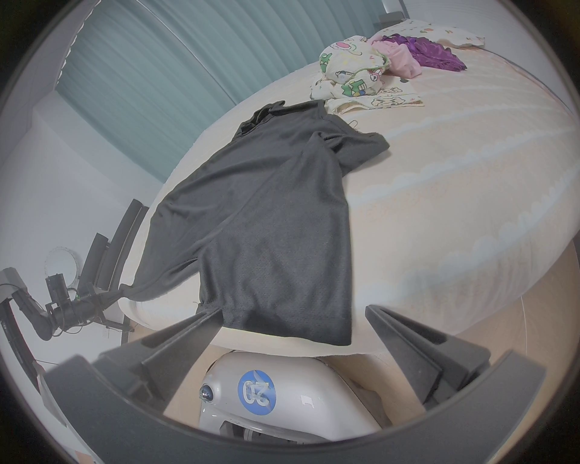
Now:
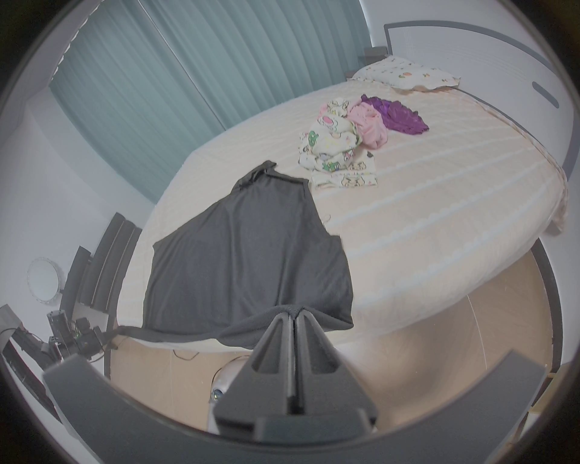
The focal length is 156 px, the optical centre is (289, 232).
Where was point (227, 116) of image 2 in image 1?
[238, 93]
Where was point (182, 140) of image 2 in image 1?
[194, 121]
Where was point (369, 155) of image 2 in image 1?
[403, 81]
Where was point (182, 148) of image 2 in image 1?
[195, 130]
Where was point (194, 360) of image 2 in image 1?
hidden
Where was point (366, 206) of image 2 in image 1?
[415, 122]
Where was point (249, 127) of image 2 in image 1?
[260, 94]
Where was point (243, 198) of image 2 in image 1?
[241, 146]
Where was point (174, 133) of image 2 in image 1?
[185, 116]
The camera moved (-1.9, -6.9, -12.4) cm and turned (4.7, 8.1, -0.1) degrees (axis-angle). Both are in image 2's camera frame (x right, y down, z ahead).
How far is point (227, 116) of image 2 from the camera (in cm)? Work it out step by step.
In image 1: (238, 93)
Lens distortion: too large to triangulate
Estimated depth ≈ 130.4 cm
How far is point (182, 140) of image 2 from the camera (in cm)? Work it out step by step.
In image 1: (194, 121)
Lens distortion: too large to triangulate
Estimated depth ≈ 138.7 cm
